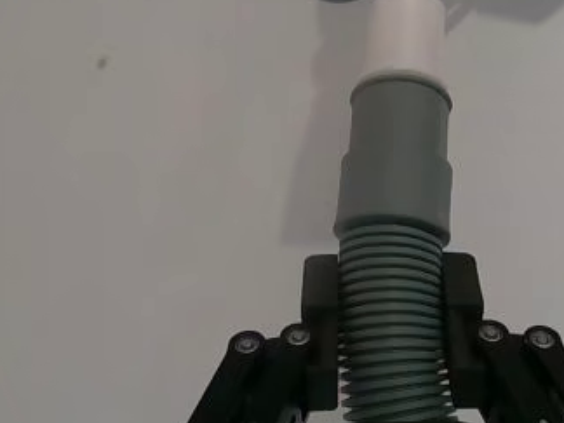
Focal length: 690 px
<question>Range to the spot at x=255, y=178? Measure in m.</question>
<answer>0.324 m.</answer>
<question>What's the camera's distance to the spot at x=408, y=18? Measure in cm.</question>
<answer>16.7 cm.</answer>
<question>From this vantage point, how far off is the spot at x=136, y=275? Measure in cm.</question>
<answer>33.5 cm.</answer>
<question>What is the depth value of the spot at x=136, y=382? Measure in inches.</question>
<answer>12.9 in.</answer>
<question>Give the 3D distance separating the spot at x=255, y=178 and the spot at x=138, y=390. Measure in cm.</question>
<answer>11.2 cm.</answer>
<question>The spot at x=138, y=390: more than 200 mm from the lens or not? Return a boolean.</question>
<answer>True</answer>
